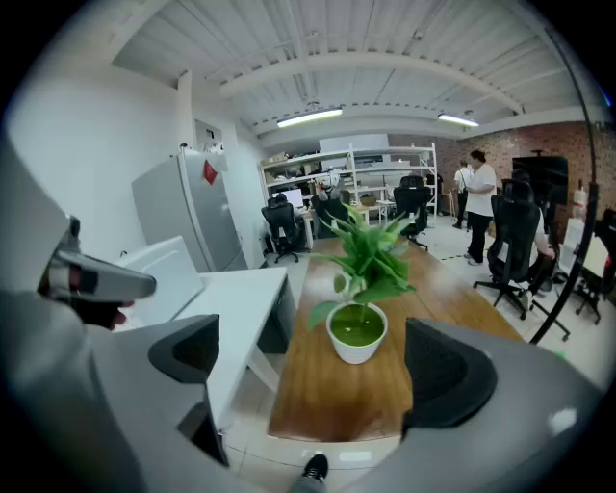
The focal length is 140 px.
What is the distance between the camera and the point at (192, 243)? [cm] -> 71.4
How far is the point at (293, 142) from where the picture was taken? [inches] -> 119.5
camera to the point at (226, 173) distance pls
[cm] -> 149.6
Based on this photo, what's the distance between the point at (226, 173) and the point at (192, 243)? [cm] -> 118.9
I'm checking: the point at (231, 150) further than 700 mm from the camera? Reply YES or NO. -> YES.
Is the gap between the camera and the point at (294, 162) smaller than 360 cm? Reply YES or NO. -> YES.
